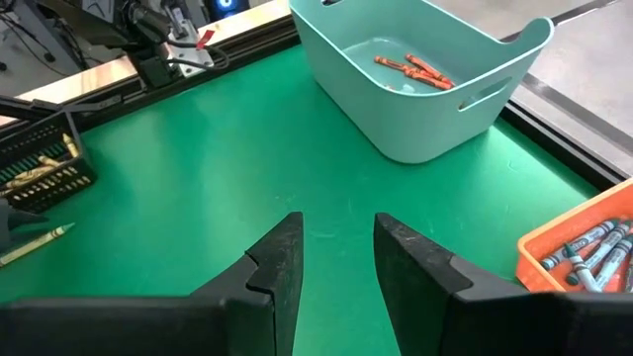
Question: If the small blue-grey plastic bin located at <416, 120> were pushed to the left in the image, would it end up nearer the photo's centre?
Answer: yes

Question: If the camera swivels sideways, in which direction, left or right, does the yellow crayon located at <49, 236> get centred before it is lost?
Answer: left

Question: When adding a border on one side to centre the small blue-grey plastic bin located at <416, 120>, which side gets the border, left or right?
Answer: right

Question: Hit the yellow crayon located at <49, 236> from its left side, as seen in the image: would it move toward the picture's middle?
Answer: yes

